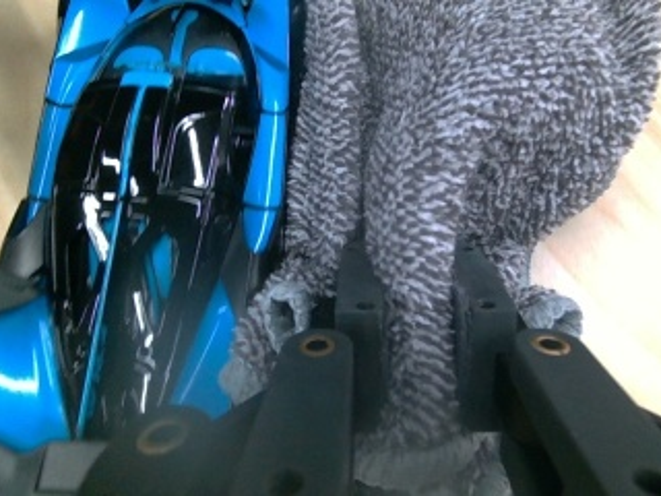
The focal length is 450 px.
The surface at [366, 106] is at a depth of 90 mm.
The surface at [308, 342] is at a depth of 68 mm.
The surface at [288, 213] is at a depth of 94 mm.
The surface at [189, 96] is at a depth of 104 mm.
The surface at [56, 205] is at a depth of 100 mm.
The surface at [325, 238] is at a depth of 87 mm.
